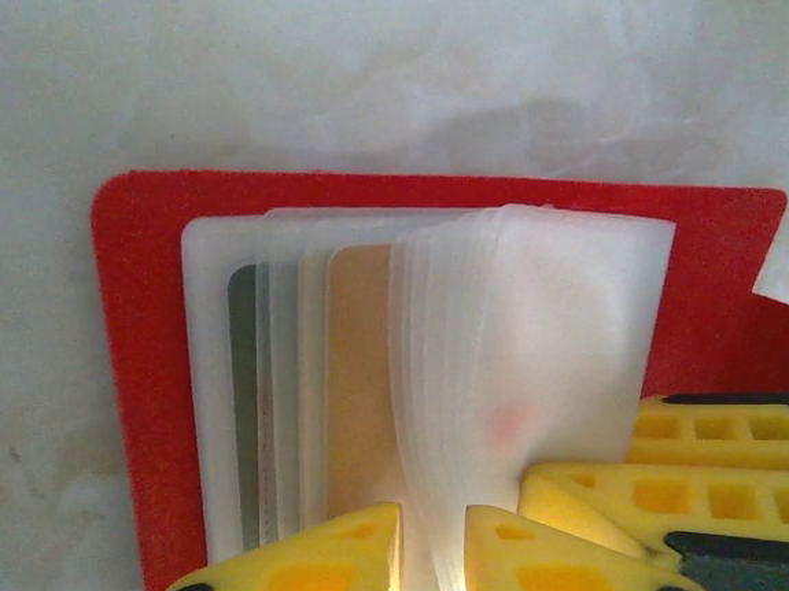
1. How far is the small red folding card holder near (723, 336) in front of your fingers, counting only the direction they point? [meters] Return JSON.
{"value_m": 0.088}
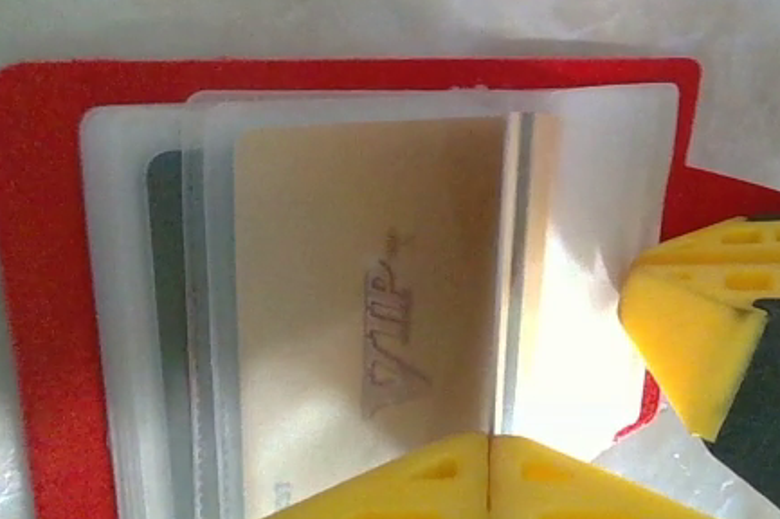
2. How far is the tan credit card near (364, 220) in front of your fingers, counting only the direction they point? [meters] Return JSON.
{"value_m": 0.032}
